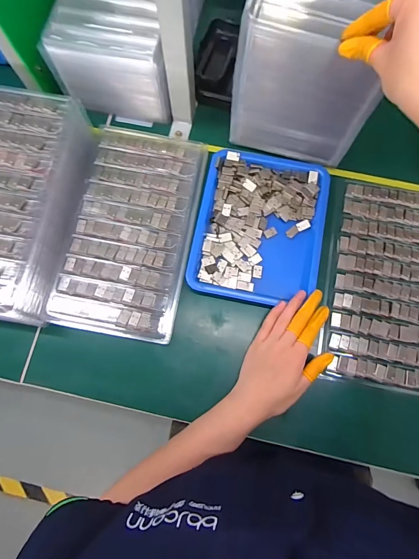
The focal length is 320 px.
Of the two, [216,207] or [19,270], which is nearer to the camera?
[19,270]

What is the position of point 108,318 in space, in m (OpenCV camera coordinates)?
(-0.133, 0.051, 0.428)

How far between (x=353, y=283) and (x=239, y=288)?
0.159m

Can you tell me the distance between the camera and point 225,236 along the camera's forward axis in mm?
464

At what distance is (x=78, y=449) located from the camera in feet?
4.061

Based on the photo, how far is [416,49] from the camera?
246 millimetres

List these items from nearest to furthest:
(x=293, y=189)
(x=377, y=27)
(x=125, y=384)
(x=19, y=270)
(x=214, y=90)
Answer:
1. (x=377, y=27)
2. (x=19, y=270)
3. (x=125, y=384)
4. (x=293, y=189)
5. (x=214, y=90)

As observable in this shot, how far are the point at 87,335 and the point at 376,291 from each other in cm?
40.4

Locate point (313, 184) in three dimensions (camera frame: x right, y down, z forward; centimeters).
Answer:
(15.0, -13.7, 46.8)

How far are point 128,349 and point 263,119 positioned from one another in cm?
36.6

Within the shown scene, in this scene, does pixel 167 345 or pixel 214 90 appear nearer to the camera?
pixel 167 345

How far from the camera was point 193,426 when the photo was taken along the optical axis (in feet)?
1.316

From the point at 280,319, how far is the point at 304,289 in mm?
56

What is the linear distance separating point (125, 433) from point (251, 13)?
1.357 metres

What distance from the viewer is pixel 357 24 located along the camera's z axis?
0.297 metres

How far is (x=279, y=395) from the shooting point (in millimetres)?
386

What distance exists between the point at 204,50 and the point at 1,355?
0.549 m

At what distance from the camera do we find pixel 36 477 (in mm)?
1150

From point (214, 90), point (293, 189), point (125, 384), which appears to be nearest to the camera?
point (125, 384)

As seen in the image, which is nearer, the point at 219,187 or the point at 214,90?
the point at 219,187

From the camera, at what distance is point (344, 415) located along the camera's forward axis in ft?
1.466

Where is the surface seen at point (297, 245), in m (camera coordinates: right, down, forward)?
(0.126, -0.049, 0.467)

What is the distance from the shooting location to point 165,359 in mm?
432
